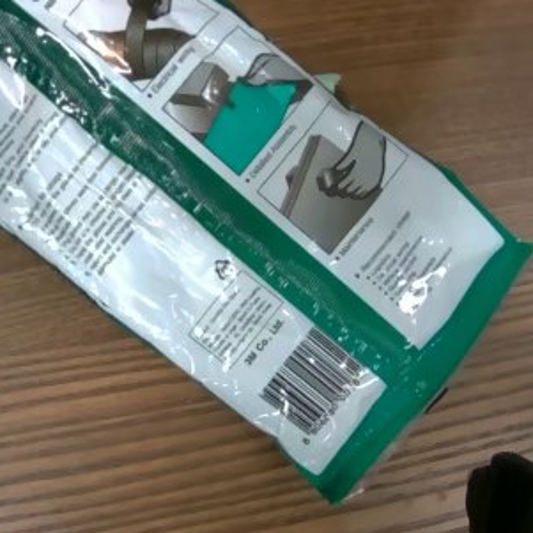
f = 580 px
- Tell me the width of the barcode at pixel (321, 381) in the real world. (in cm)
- 3.4 cm.
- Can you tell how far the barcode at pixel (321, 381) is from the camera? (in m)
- 0.232 m.
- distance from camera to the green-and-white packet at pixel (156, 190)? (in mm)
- 218 mm.
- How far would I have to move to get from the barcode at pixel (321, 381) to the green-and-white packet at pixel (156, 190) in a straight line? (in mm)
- 100 mm.
